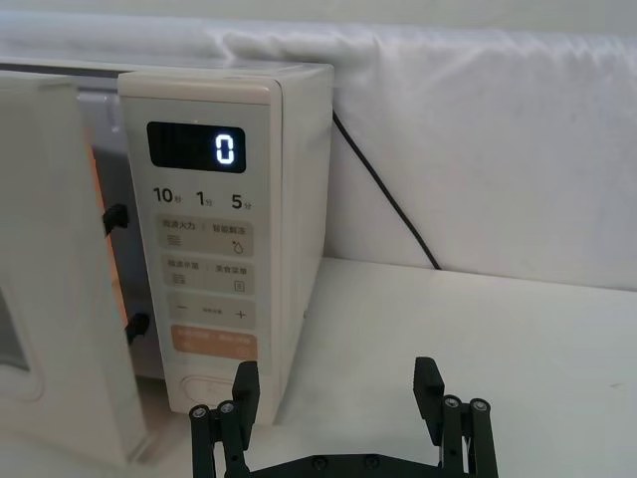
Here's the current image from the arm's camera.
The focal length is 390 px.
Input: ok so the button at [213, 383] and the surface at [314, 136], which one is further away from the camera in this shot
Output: surface at [314, 136]
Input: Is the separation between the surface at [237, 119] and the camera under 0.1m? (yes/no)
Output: no
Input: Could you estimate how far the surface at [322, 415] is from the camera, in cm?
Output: 32.6
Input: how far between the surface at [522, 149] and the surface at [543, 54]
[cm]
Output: 10.2
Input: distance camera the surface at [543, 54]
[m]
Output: 0.415
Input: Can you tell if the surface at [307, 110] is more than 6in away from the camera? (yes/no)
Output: yes
